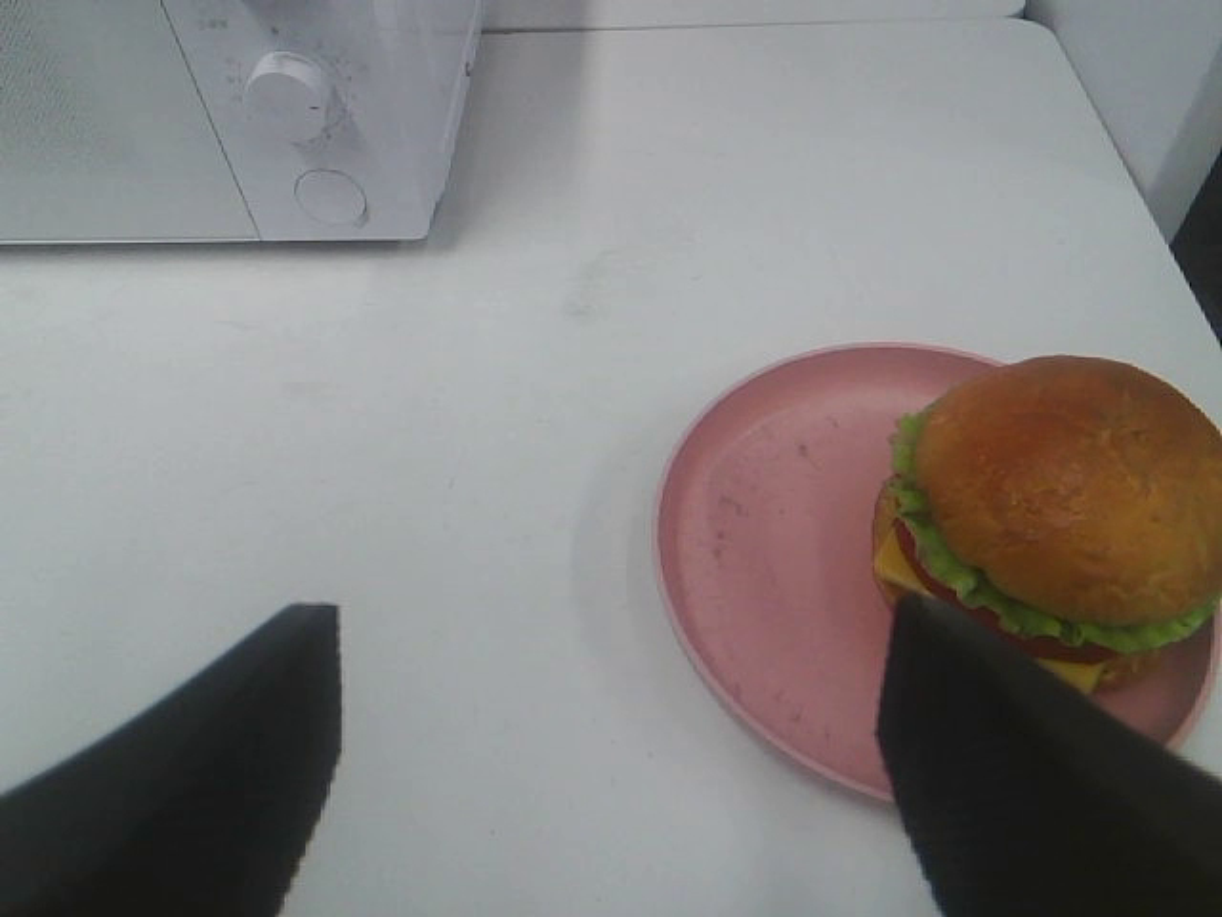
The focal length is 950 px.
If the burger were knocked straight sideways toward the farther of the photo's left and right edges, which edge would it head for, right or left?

left

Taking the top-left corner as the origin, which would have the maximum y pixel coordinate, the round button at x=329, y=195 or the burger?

the burger

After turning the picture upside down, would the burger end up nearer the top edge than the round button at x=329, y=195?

yes

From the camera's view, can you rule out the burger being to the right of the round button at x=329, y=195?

no

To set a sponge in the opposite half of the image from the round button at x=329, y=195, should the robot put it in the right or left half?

right

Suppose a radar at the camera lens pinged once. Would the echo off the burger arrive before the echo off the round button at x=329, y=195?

yes

